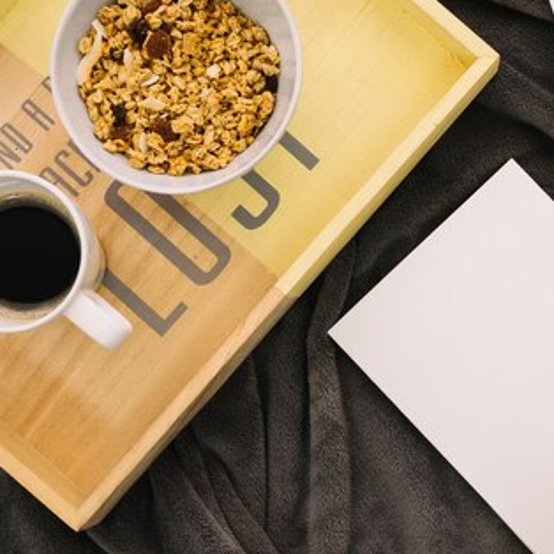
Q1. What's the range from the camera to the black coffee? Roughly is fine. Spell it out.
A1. eight hundred twenty-five millimetres

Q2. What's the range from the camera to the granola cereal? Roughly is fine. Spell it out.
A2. eight hundred twenty-six millimetres

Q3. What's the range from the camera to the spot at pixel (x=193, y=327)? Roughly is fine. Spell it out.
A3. eight hundred fifty-three millimetres

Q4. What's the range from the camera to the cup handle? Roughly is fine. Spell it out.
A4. seven hundred seventy-nine millimetres

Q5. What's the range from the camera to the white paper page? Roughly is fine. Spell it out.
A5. nine hundred fourteen millimetres

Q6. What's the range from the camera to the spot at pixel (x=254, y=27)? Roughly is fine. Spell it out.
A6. eight hundred twenty-five millimetres

